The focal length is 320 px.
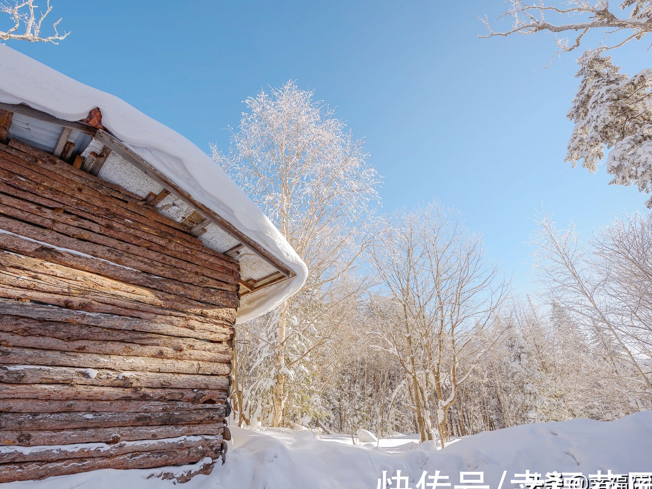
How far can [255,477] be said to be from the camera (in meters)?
3.64

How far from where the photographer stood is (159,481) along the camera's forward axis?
332cm

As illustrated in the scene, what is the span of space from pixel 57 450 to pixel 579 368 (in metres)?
19.1

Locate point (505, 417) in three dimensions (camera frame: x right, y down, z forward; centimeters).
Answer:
(1387, 1345, 2493)

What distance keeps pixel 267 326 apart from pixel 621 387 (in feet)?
42.6

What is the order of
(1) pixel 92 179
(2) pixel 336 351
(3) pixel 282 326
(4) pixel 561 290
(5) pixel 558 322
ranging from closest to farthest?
(1) pixel 92 179 < (3) pixel 282 326 < (4) pixel 561 290 < (2) pixel 336 351 < (5) pixel 558 322

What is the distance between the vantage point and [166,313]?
13.2 feet

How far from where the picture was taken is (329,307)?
35.7 ft

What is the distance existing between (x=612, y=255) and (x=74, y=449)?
12.8 metres

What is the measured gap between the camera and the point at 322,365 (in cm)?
1666

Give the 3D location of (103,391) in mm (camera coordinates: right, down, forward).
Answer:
(-2426, 1598, 3316)

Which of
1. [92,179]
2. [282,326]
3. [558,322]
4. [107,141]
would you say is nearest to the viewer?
[107,141]

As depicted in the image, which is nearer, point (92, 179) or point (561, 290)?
point (92, 179)

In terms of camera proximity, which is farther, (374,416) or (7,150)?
(374,416)

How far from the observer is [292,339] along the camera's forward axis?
36.8ft

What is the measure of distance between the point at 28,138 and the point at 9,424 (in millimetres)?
2961

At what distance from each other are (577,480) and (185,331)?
192 inches

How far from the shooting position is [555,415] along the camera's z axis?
1790cm

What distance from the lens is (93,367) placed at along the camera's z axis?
3311mm

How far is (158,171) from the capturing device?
3.58 meters

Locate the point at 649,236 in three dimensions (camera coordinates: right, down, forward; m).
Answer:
(8.71, -0.20, 8.88)

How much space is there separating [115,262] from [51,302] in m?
0.76

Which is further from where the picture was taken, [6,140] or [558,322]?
[558,322]
